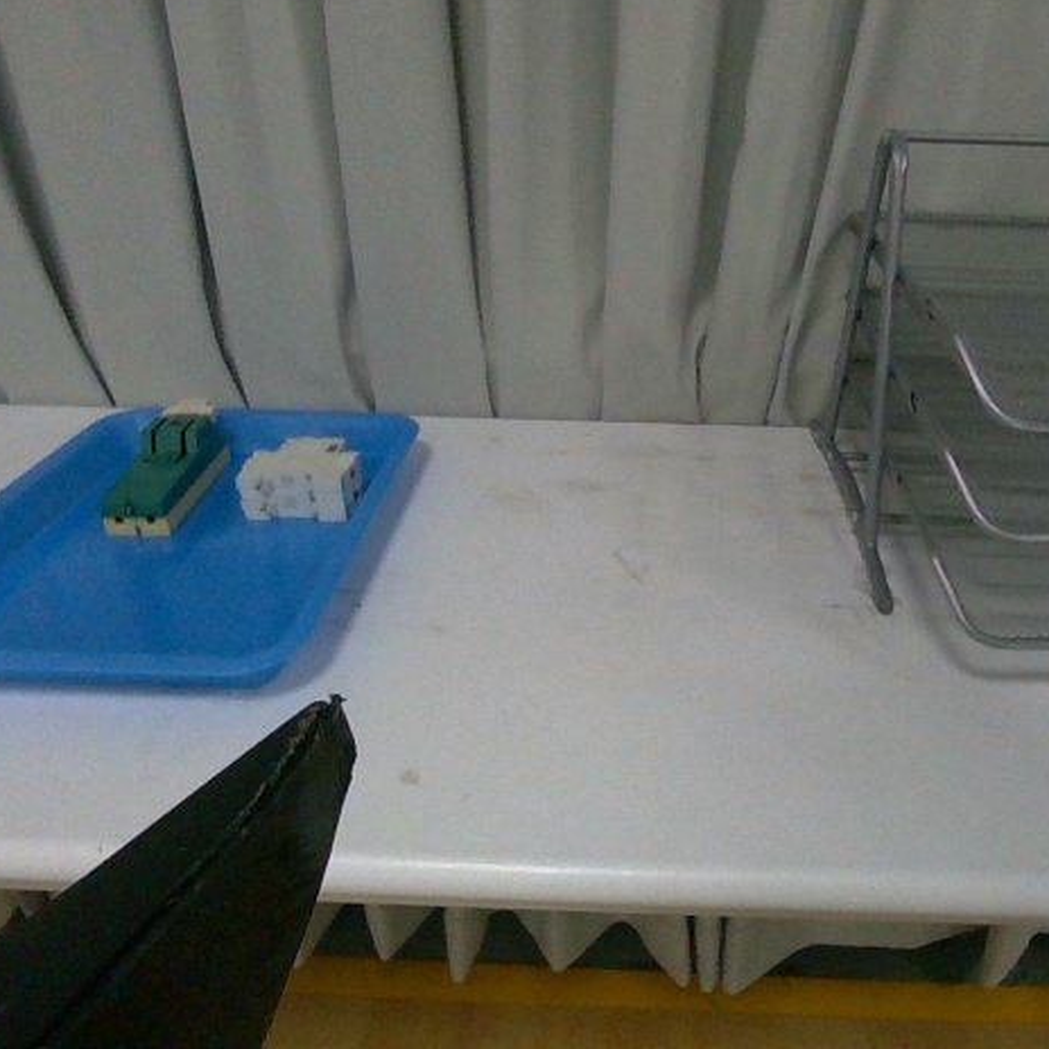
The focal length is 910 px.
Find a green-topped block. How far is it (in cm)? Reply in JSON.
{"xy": [166, 473], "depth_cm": 63.9}
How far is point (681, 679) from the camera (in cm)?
50.2
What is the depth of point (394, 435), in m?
0.721
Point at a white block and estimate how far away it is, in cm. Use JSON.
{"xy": [301, 480], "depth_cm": 62.5}
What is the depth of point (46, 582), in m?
0.575
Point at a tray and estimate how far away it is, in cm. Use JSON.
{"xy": [125, 586], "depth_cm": 57.3}
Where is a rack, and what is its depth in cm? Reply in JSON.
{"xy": [887, 371], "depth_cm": 55.2}
